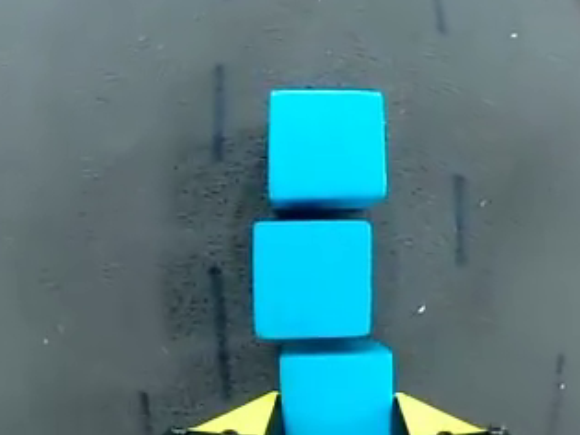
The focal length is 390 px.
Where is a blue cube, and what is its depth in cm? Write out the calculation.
Pixel: (328, 161)
Edges: (269, 150), (385, 150)
Size in pixels = 385 − 269 = 116 px
True size ≈ 3.0 cm
Depth = focal length × true size / size in pixels = 390 × 3.0 / 116 = 10.1 cm
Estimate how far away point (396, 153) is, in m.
0.13
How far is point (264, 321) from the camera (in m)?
0.10
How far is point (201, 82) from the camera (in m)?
0.12
